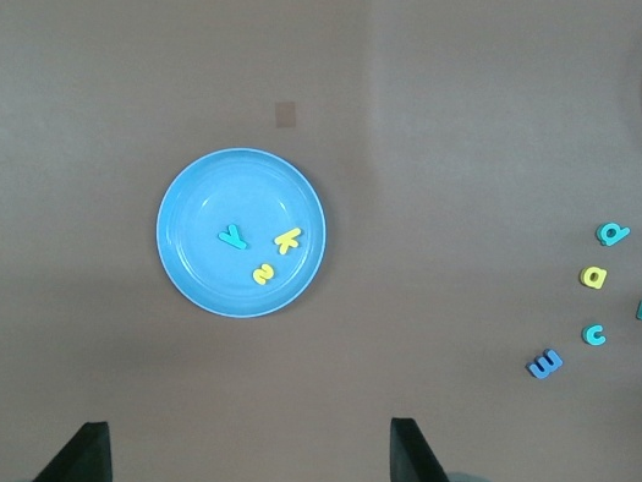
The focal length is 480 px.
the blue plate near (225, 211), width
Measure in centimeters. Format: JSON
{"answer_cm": 19.6}

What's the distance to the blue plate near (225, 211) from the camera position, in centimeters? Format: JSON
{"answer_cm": 56.7}

